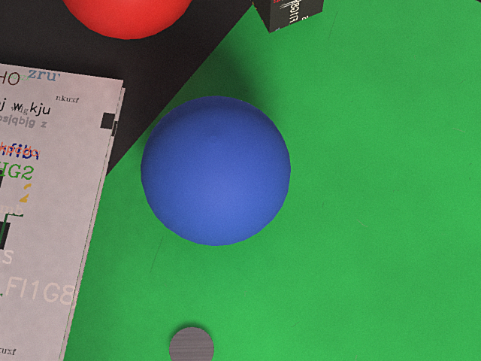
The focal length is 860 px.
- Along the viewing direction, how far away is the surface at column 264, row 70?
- Looks like 439 mm.
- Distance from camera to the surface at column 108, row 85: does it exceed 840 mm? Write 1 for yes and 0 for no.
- 0
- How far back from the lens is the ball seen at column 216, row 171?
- About 349 mm.
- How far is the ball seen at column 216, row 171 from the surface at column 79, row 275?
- Best guess: 94 mm.
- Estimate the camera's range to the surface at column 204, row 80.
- Around 438 mm.
